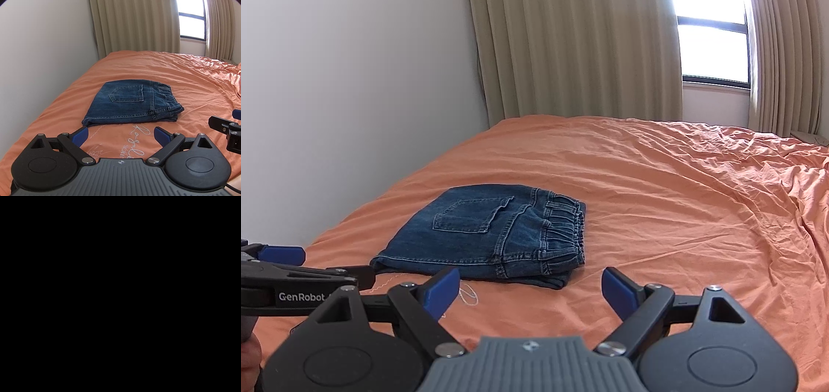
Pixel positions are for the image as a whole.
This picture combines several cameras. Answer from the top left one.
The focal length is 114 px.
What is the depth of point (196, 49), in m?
1.42
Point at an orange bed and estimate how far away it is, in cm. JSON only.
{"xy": [188, 84], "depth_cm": 53.4}
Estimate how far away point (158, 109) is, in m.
0.40
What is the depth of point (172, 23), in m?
1.20
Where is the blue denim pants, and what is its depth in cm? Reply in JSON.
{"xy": [129, 104], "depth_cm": 43.0}
